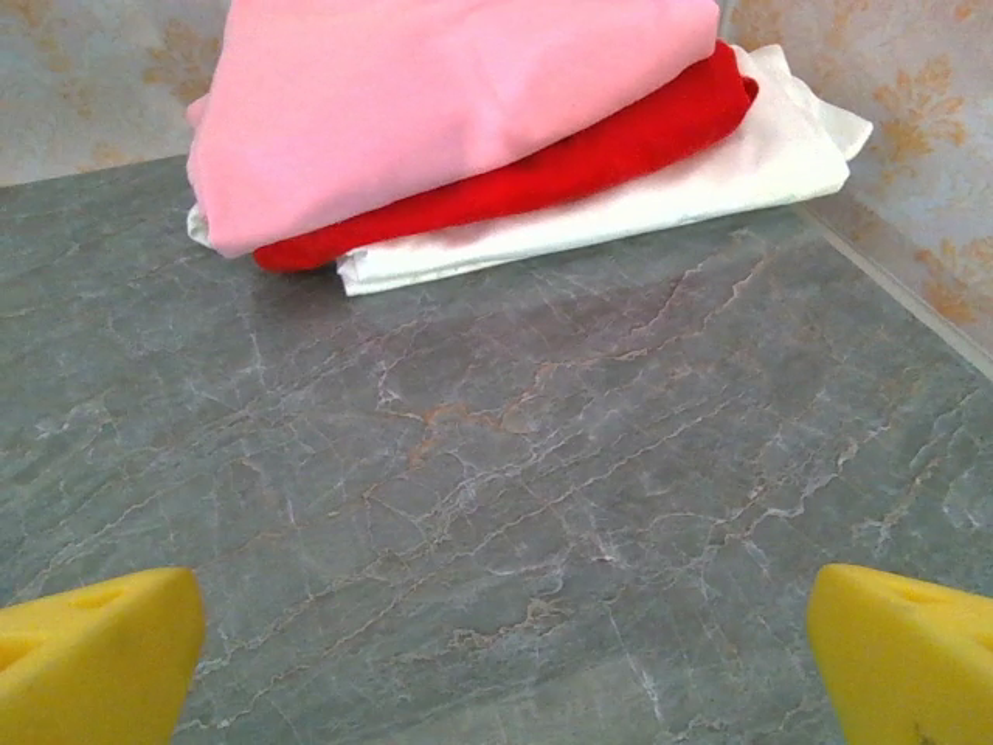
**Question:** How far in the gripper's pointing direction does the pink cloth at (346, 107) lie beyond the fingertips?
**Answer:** 195 mm.

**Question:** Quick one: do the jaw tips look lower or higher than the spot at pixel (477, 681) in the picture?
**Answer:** Higher.

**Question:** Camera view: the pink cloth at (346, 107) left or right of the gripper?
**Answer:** Left.

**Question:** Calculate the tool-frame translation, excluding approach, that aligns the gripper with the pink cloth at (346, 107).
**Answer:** Left 63 mm and up 60 mm.

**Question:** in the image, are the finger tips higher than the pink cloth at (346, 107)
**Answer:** No.

